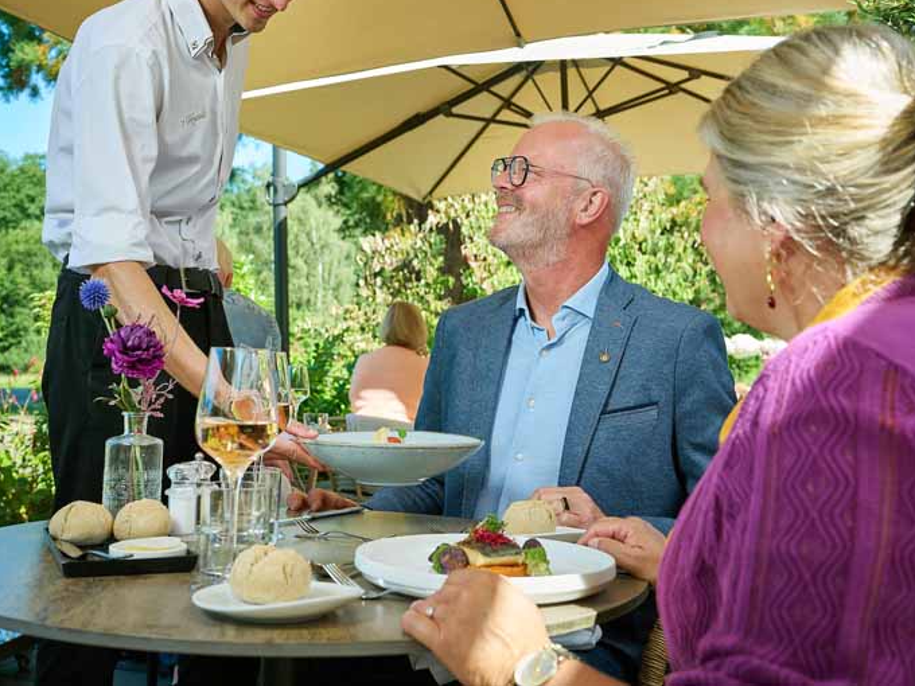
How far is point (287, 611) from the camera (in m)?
1.351
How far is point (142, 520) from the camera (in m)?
1.746
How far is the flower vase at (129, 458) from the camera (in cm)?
187.0
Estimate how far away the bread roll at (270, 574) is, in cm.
137.8
